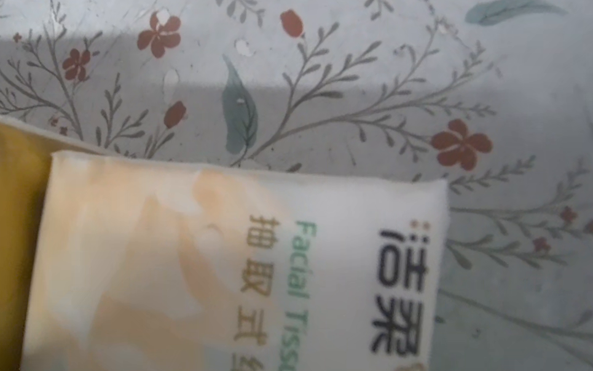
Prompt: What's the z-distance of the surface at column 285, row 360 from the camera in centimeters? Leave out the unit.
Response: 8.0

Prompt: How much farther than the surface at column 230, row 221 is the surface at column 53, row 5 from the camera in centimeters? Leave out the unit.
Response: 6.8

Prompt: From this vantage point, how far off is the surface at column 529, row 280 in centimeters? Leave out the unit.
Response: 13.2

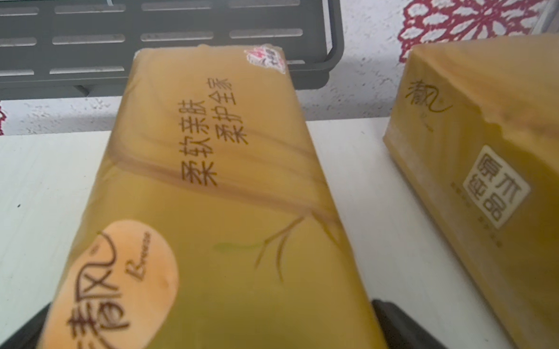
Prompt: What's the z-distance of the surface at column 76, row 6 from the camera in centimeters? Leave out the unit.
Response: 28.5

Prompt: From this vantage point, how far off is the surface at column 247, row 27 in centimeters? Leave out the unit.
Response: 31.5

